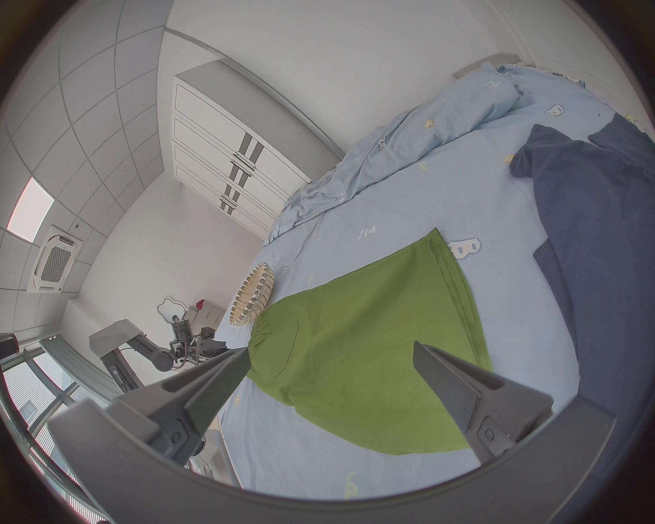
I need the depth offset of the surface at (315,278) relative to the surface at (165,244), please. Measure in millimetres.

-2172 mm.

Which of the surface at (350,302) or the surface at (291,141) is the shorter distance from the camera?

The surface at (350,302).

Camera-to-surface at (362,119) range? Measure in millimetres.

1197 mm.

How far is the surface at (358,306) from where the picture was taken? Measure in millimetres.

252 mm.

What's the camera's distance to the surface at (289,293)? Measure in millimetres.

541 mm.

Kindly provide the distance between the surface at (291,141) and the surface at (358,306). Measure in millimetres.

1507 mm.

